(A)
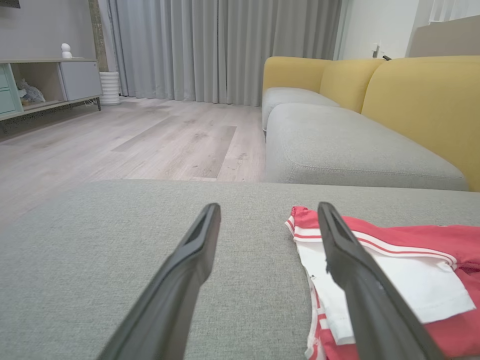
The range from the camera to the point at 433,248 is 0.23m.
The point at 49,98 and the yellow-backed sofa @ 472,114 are 2.93m apart.
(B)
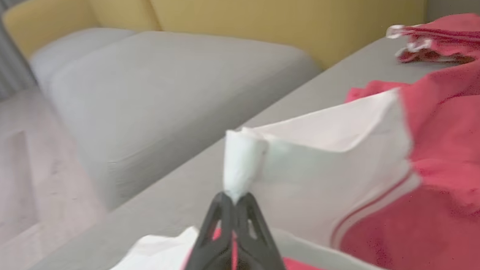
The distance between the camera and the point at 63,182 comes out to 1.22m.
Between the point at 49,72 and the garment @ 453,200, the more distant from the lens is the point at 49,72.
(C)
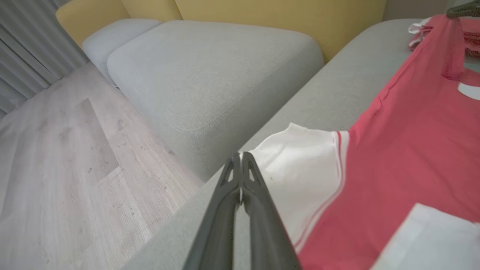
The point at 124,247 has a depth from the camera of 0.67m.
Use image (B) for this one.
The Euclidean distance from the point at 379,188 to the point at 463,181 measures 0.10m.
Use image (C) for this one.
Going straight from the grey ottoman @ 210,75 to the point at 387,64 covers 0.43m.
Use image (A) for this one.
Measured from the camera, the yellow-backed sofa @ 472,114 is 0.68m away.
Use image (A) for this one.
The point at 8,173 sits 1.31m from the camera.
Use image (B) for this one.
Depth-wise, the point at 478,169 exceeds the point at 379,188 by 0.05m.
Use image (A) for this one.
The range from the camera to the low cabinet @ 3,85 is 1.71m.
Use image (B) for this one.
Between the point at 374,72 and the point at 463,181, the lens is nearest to the point at 463,181.
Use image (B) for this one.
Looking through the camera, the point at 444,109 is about 0.28m away.
